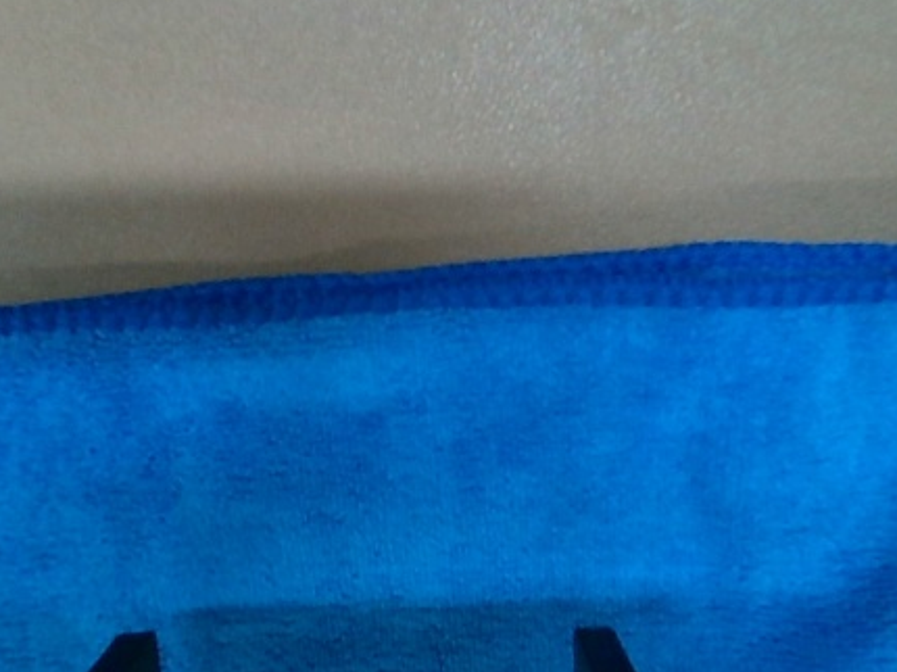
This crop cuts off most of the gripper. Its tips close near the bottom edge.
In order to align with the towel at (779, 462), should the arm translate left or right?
Right.
